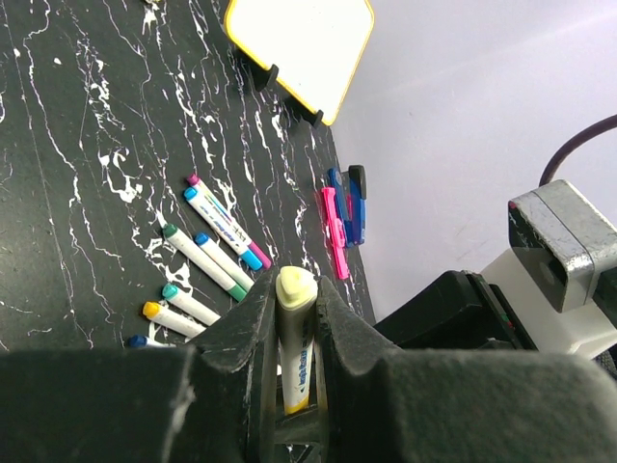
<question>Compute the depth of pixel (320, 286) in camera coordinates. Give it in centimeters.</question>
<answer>12.3 cm</answer>
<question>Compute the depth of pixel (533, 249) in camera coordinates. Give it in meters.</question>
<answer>0.161 m</answer>
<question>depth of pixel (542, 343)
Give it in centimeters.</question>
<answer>16.2 cm</answer>
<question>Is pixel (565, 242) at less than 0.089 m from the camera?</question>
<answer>no</answer>
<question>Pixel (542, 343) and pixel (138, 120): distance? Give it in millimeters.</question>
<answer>325 mm</answer>
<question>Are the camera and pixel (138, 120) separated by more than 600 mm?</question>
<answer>no</answer>
